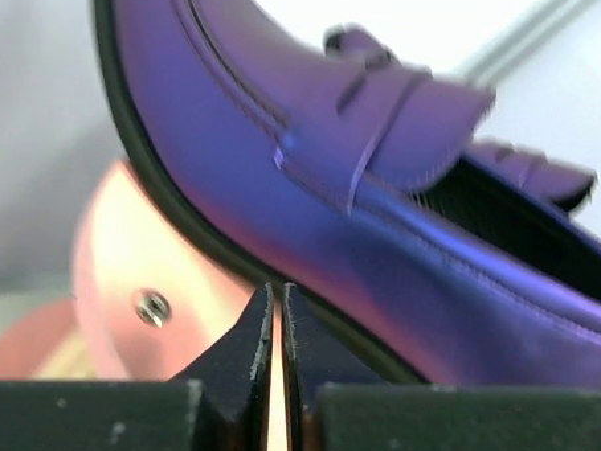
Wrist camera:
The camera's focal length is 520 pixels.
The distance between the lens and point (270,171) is 18.6 centimeters.
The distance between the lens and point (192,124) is 19.2 centimeters.
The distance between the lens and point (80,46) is 33.1 centimeters.
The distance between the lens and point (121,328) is 16.4 centimeters.
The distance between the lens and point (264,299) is 13.6 centimeters.
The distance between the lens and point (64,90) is 35.2 centimeters.
